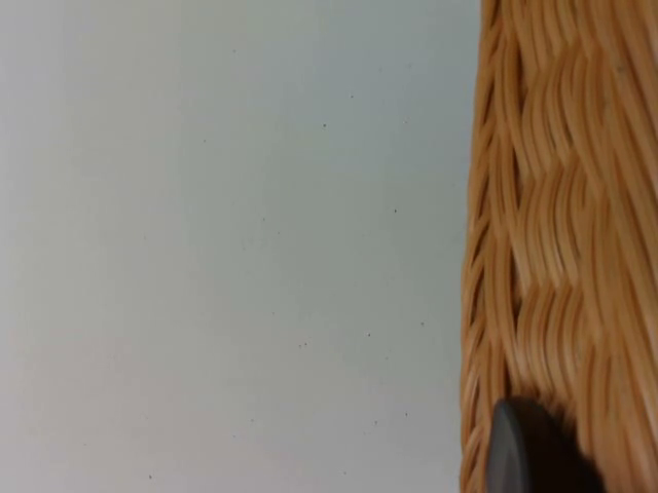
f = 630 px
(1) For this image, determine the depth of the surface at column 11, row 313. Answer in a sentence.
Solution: The camera is separated from the surface at column 11, row 313 by 262 millimetres.
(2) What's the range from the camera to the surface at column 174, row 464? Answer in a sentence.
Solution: The range from the camera to the surface at column 174, row 464 is 269 millimetres.
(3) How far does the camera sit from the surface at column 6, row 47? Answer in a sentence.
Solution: The distance between the camera and the surface at column 6, row 47 comes out to 284 millimetres.
